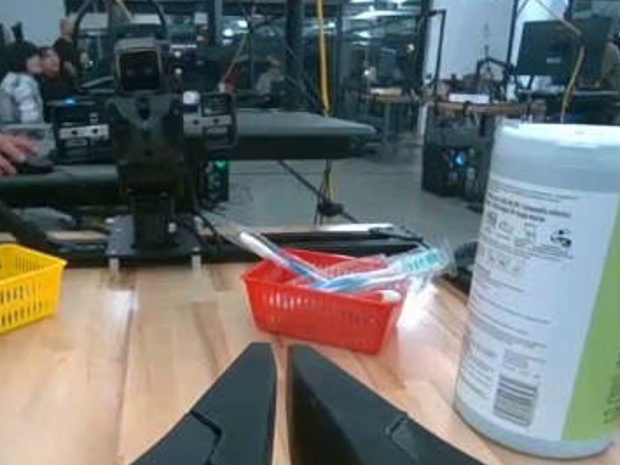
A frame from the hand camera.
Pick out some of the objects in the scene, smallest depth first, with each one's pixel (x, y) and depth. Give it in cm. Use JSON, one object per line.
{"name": "red plastic basket", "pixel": [362, 324], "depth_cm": 51.0}
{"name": "plastic-wrapped toothbrush", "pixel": [418, 263], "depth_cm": 53.6}
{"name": "plastic-wrapped toothbrush", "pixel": [264, 249], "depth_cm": 60.0}
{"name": "computer monitor", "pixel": [551, 48], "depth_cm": 432.5}
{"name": "computer monitor", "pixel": [388, 58], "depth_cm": 534.8}

